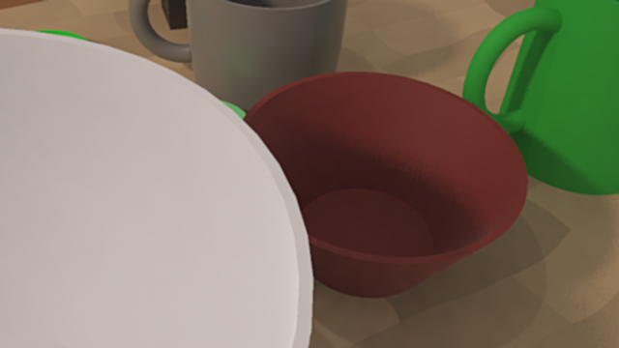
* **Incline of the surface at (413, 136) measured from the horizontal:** 63°
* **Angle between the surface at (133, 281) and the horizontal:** 50°
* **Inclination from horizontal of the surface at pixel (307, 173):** 63°
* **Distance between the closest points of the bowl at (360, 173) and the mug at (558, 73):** 0.4 inches
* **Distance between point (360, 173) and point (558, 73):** 3.8 inches
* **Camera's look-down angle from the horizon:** 41°
